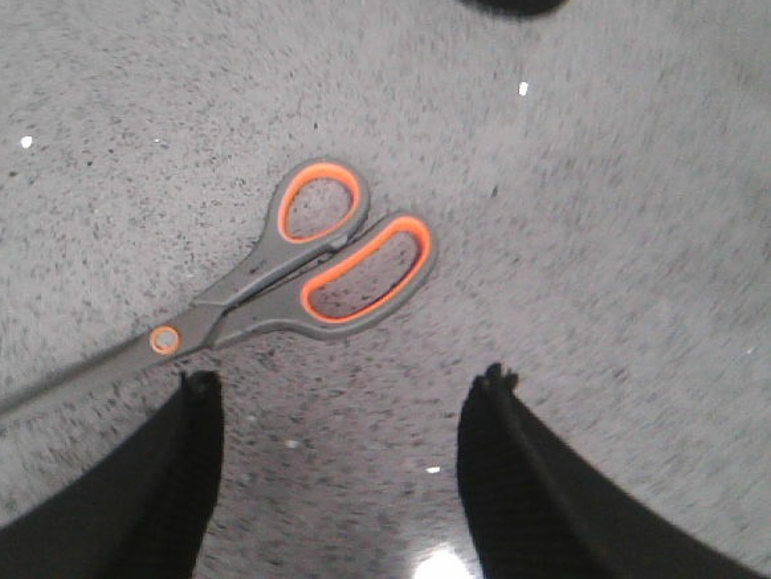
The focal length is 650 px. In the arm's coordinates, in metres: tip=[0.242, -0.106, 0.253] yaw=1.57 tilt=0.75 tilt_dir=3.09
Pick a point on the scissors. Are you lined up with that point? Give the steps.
Scissors: at (257, 300)
Going straight down, the gripper lands at: (315, 464)
Gap right in the picture ≈ -0.026 m
Gap up in the picture ≈ 0.061 m
Picture right, in the arm's axes = (cos(yaw), sin(yaw)) = (cos(1.57), sin(1.57)) = (0.001, 1.000)
Picture up, in the arm's axes = (-sin(yaw), cos(yaw)) = (-1.000, 0.001)
Move = gap right · picture right + gap up · picture up = -0.026 · (0.001, 1.000) + 0.061 · (-1.000, 0.001) = (-0.061, -0.026) m
Goal = tip + move = (0.242, -0.106) + (-0.061, -0.026) = (0.181, -0.132) m
Length of the move = √((-0.061)² + (-0.026)²) = 0.066 m
Lined up (within 0.02 m)? 0.066 ≥ 0.02, so no
